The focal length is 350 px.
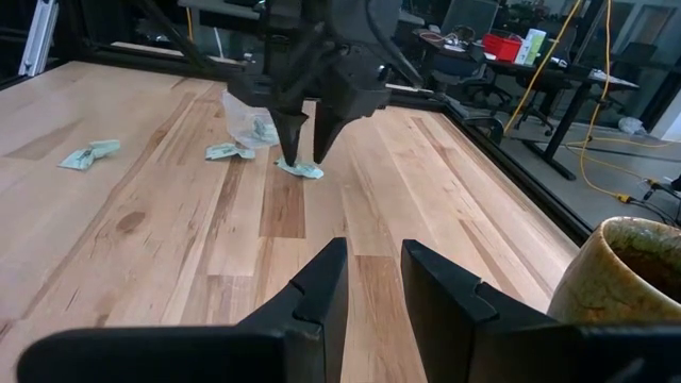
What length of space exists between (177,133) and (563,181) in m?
3.443

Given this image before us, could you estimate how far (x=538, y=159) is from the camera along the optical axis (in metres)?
3.507

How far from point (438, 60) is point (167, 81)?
2.714 meters

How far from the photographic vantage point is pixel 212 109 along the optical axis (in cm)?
54.3

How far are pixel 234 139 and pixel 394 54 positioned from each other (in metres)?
0.262

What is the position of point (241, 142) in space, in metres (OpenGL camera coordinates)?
(-0.141, 0.068, -0.459)

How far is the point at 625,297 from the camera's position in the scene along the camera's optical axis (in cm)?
17.6

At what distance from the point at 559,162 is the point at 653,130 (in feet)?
6.897

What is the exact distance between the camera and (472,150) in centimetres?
60.7

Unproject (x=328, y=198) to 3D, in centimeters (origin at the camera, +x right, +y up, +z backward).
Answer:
(-2.1, -0.6, -39.2)

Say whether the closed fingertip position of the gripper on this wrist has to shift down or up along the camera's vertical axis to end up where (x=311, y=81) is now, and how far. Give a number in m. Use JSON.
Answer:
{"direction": "up", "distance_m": 0.126}

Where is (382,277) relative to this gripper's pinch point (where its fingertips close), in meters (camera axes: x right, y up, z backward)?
(0.021, -0.055, -0.193)

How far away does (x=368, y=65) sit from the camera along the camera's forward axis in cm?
32.5

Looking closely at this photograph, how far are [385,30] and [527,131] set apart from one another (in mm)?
4024

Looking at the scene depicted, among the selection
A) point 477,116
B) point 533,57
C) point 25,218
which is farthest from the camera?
point 533,57

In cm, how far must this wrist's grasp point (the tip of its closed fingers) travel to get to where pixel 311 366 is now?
6.0

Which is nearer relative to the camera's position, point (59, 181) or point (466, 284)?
point (466, 284)

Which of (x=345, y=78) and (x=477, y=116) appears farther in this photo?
(x=477, y=116)

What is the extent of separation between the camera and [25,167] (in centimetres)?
33.3

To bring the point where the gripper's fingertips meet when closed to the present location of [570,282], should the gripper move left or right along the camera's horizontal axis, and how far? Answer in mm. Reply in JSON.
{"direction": "right", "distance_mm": 128}

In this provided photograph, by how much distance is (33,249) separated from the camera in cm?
25.5

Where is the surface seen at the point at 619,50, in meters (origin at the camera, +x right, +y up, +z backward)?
(3.478, 1.813, -4.347)

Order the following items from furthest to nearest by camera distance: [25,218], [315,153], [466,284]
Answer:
[315,153]
[25,218]
[466,284]

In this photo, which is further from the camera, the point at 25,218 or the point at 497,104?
the point at 497,104

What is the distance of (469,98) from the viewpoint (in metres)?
3.880

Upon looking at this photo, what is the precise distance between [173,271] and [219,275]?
0.034 m

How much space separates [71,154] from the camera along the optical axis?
0.366m
